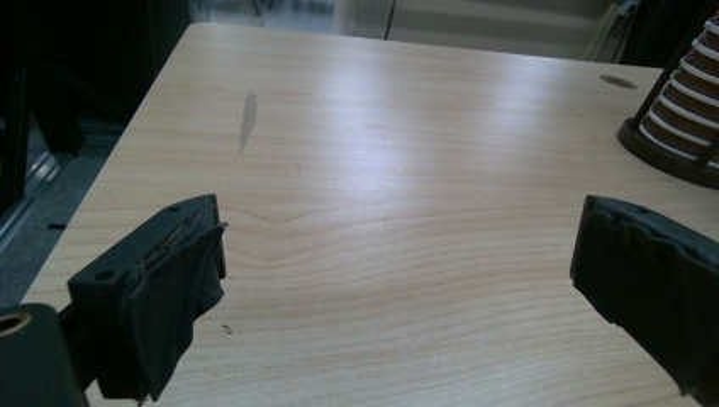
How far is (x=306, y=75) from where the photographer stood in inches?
13.73

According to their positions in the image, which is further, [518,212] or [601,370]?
[518,212]

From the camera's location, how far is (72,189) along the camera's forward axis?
4.062 ft

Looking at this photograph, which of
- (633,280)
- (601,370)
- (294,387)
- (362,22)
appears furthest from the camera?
(362,22)

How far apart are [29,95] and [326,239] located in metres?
1.356

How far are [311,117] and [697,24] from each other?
0.986 ft

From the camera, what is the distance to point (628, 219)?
0.253ft

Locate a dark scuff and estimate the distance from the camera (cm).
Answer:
(248,119), 26.7 cm

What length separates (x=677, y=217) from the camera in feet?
0.803

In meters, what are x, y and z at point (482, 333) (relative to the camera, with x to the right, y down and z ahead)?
(0.051, 0.054, 0.153)

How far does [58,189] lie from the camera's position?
4.027 ft

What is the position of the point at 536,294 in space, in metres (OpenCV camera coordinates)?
(0.084, 0.043, 0.174)

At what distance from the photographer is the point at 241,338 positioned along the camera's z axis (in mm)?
137

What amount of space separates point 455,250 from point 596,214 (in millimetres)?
108

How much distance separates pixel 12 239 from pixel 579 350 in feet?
4.582

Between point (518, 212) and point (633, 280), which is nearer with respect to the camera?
point (633, 280)

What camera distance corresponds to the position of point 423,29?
1571 mm

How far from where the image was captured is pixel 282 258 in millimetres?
169
